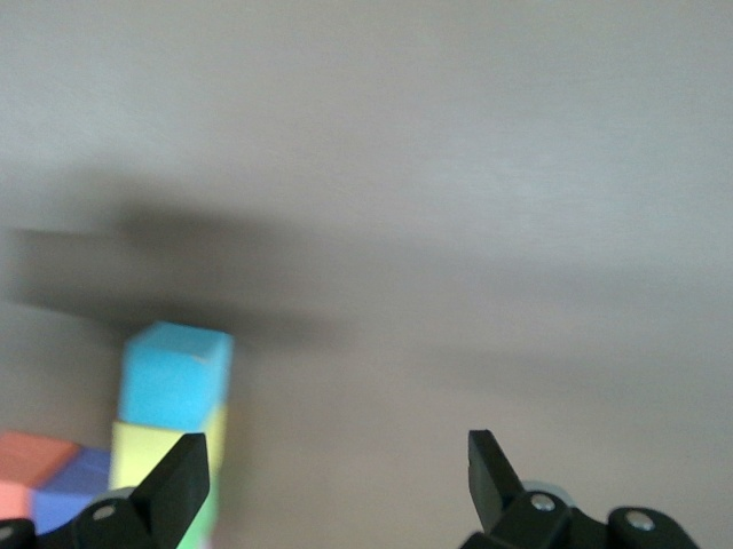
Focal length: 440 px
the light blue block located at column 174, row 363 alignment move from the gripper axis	12.9 centimetres left, 2.2 centimetres down
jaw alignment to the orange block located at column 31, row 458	27.1 centimetres left, 11.6 centimetres down
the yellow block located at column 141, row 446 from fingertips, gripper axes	15.8 centimetres left, 8.7 centimetres down, 15.8 centimetres forward
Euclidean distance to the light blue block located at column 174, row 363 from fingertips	20.4 centimetres
